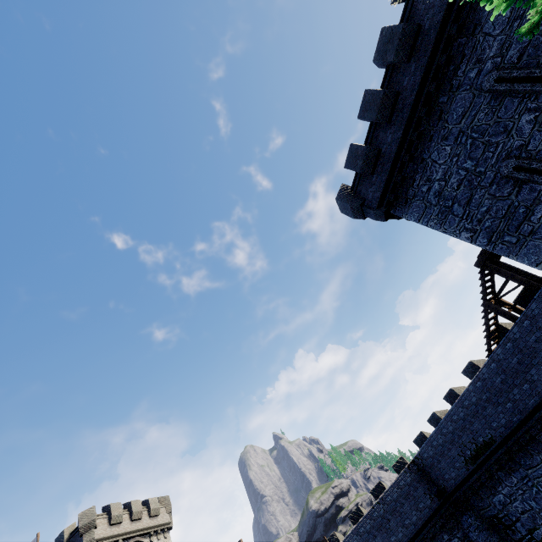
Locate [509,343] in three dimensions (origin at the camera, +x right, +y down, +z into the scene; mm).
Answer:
(12426, 3774, 14125)

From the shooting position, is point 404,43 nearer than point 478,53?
No

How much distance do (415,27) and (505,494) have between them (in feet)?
82.6

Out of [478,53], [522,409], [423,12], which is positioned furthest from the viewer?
[522,409]

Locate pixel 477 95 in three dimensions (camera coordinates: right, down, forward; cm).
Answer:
(850, -724, 1117)

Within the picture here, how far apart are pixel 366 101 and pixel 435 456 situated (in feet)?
74.6

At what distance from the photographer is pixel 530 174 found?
400 inches

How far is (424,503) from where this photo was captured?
18594 mm

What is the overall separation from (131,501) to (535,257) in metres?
42.1

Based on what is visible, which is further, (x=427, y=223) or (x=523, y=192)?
(x=427, y=223)

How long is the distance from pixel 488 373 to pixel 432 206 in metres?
10.0

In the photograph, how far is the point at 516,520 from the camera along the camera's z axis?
1556 cm

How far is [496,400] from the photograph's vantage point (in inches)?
590

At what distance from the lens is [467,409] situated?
16.3m

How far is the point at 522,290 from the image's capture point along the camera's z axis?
54.5 feet

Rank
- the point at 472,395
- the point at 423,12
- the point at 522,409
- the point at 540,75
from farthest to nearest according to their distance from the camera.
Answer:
the point at 472,395 > the point at 522,409 > the point at 423,12 > the point at 540,75

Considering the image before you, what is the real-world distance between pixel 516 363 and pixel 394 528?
14.4 metres

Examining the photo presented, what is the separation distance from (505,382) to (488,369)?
87cm

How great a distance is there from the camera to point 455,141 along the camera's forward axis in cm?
1205

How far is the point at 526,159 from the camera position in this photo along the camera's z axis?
1023 centimetres

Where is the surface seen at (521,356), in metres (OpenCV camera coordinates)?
(12.75, 4.38, 13.81)

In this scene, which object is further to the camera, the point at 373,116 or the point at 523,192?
the point at 373,116

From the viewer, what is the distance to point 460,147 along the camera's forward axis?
1194 centimetres
